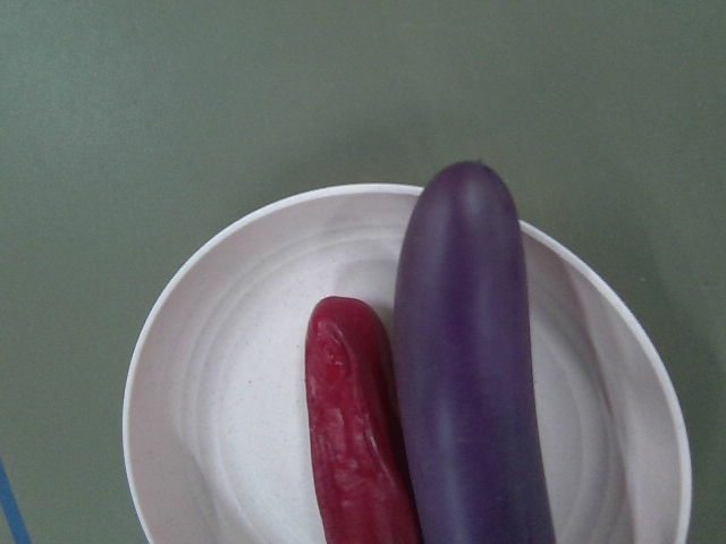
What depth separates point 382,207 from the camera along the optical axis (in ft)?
0.590

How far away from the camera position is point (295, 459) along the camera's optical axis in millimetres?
218

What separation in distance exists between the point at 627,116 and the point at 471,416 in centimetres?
11.6

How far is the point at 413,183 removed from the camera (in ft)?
0.650

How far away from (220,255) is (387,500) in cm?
10.2

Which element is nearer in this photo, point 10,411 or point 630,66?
point 630,66

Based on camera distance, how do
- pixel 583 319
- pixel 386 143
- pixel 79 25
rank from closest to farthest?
pixel 583 319 < pixel 386 143 < pixel 79 25

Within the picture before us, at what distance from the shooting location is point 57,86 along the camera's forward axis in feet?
0.748

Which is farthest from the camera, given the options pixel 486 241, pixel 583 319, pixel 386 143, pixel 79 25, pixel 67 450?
pixel 67 450

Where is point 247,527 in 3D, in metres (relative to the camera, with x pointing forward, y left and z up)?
(0.226, 0.049, -0.109)

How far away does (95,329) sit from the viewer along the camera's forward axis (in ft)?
0.787

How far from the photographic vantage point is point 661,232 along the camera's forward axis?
0.181 m

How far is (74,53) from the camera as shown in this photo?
0.735 ft

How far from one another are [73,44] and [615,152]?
222 millimetres

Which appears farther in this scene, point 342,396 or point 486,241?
point 342,396

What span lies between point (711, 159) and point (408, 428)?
13.4 cm

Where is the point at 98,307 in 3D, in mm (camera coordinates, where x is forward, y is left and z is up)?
(238, 120, -15)

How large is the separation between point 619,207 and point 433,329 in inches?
3.43

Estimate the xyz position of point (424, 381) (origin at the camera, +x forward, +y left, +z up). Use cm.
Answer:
(15.1, -1.8, -3.1)

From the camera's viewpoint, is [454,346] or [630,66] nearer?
[454,346]

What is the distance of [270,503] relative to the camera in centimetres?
22.4

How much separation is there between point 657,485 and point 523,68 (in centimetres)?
14.8

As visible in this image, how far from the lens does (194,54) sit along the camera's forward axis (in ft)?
0.694
